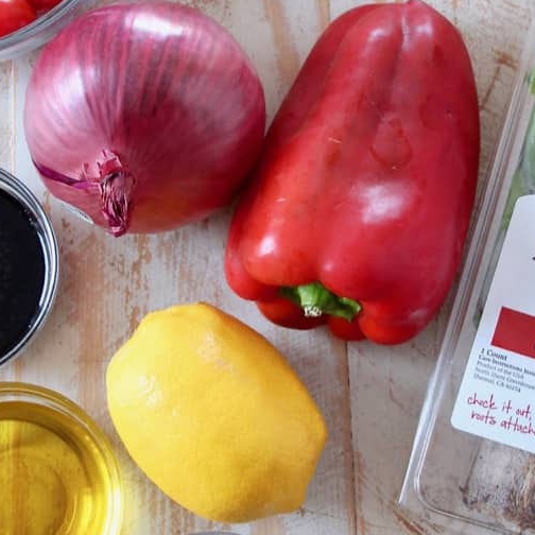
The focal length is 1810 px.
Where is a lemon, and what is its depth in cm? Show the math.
Location: (216, 415)
Edge pixels: (134, 333), (299, 504)
Size in the image = sqrt((299 - 134)^2 + (504 - 333)^2) = 238 px
Real size: about 7.9 cm
Depth = focal length * real size / size in the image = 1810 * 7.9 / 238 = 60.1 cm
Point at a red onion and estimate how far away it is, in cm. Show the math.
Location: (144, 116)
Edge pixels: (24, 116), (264, 116)
Size in the image = 264 - 24 = 240 px
Real size: about 8.0 cm
Depth = focal length * real size / size in the image = 1810 * 8.0 / 240 = 60.3 cm
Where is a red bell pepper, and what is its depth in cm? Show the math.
Location: (365, 178)
Edge pixels: (315, 325), (421, 2)
Size in the image = sqrt((421 - 315)^2 + (325 - 2)^2) = 340 px
Real size: about 11.5 cm
Depth = focal length * real size / size in the image = 1810 * 11.5 / 340 = 61.2 cm
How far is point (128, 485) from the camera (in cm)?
64.8
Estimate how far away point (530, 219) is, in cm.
62.0
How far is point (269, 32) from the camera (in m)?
0.665
